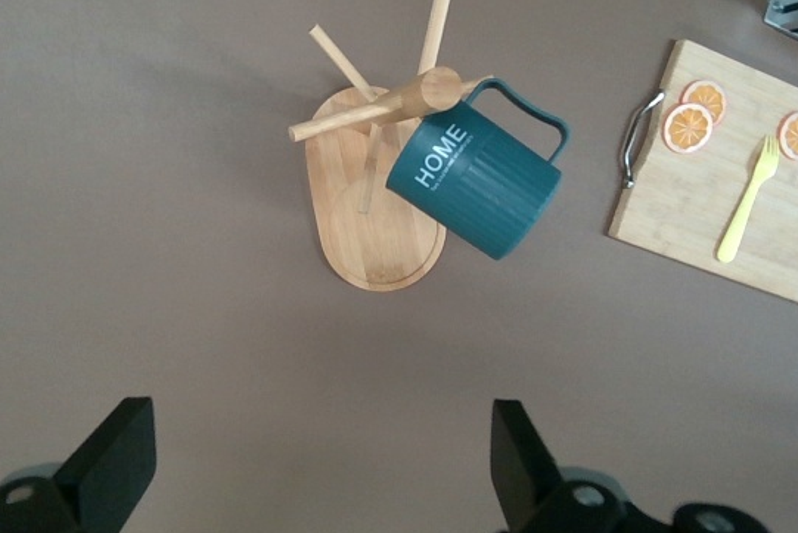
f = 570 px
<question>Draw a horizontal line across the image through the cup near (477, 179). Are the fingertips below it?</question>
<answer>Yes.</answer>
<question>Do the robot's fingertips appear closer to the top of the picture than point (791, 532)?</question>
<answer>Yes.</answer>
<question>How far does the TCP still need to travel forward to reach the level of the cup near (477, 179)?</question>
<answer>21.1 centimetres ahead.</answer>
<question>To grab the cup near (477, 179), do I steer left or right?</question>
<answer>I'm going with right.</answer>
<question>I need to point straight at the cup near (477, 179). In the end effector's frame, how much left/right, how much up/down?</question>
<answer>Move the gripper 8.6 centimetres right and 6.8 centimetres up.</answer>
